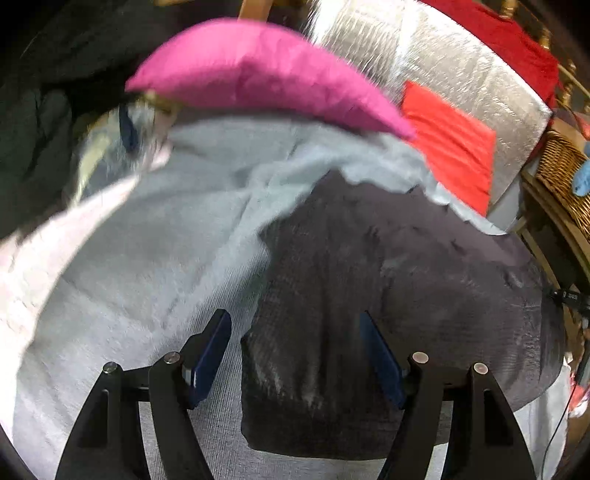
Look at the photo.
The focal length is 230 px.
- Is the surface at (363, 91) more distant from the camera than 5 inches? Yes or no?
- Yes.
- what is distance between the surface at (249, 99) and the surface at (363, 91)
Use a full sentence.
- Measured in 3D, the distance from the surface at (249, 99) to the surface at (363, 91) is 6.3 inches.
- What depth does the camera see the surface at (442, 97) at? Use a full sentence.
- The surface at (442, 97) is at a depth of 20.2 inches.
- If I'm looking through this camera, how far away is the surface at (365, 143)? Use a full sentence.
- The range from the camera to the surface at (365, 143) is 13.4 inches.
